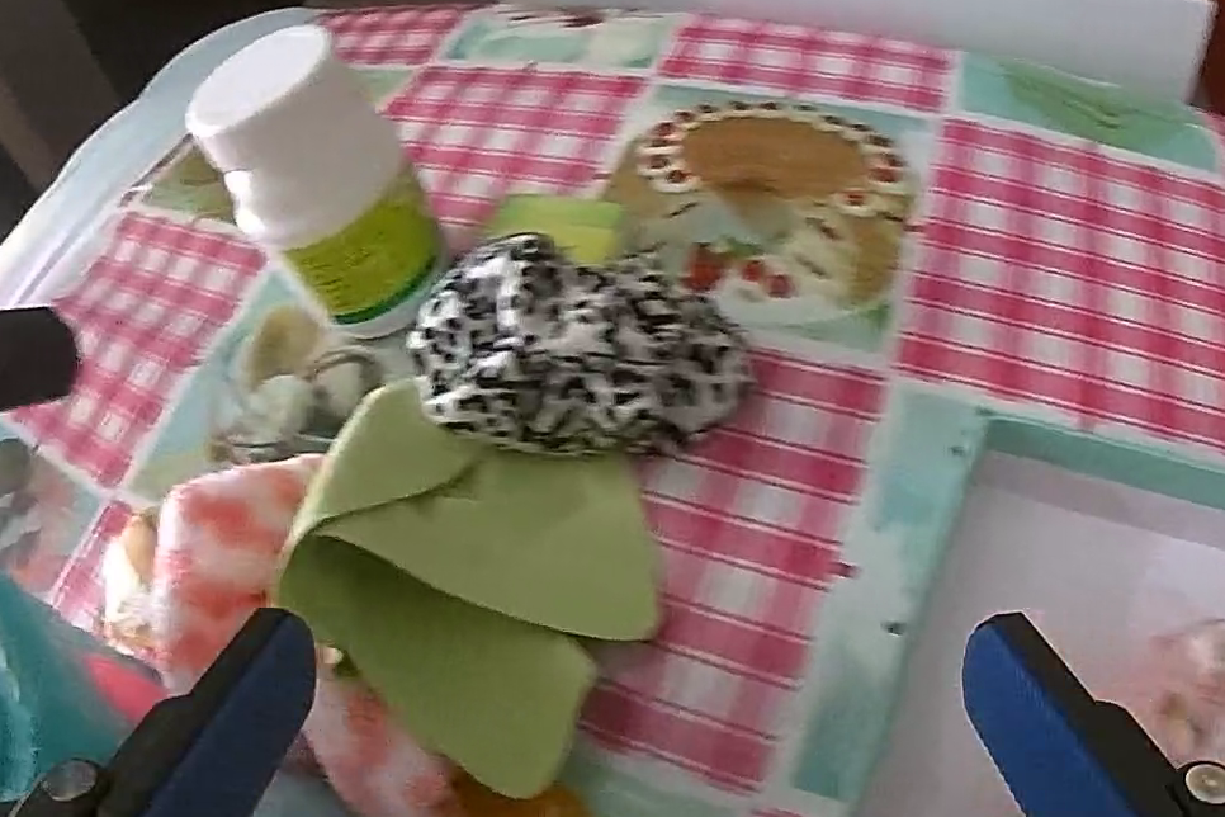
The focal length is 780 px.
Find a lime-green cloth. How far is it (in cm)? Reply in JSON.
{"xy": [460, 565], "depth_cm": 16.8}
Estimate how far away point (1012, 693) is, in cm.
8.7
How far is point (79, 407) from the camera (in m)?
0.27
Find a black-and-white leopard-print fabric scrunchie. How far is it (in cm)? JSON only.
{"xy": [544, 353], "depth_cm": 18.8}
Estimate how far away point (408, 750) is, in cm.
14.0
